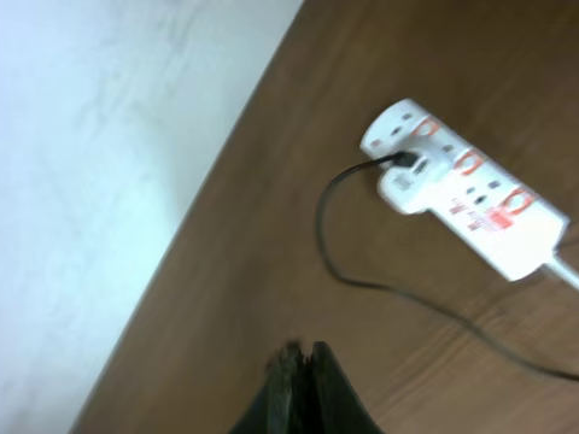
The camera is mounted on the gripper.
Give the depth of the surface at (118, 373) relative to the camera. around 78.6 centimetres
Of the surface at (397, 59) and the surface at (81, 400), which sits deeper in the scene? the surface at (81, 400)
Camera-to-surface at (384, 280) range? around 43.1 centimetres
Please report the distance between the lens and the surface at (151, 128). around 50.7 centimetres
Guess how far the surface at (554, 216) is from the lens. around 31.2 centimetres
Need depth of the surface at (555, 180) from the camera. around 32.9 centimetres
